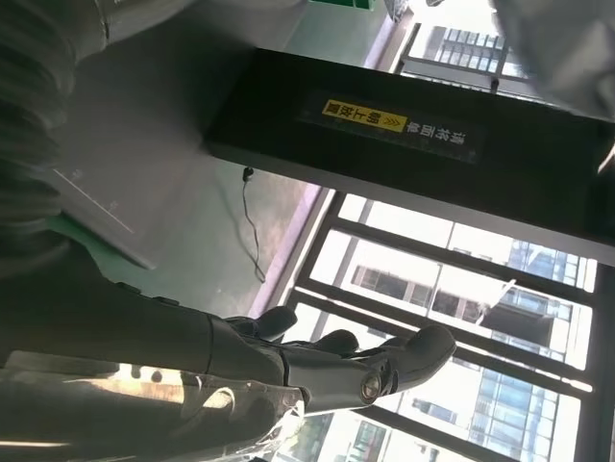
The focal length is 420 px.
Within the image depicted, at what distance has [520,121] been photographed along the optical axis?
42.5 cm

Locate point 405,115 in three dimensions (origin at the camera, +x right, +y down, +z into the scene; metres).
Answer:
(0.110, -0.129, 0.458)

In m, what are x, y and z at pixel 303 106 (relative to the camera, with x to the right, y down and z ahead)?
(-0.004, -0.147, 0.494)

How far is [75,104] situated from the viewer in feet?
1.109

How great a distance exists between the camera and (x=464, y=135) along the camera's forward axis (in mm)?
432

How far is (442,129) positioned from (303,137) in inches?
6.11

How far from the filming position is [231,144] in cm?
49.4

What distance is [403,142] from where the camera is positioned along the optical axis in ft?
1.456

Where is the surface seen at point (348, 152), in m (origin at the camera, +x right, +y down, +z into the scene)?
(0.046, -0.086, 0.453)

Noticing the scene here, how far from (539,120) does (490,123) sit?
51mm

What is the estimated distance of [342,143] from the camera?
0.460 m

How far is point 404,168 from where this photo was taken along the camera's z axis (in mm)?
430

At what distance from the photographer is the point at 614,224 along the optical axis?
1.191 ft

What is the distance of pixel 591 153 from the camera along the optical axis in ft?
1.294
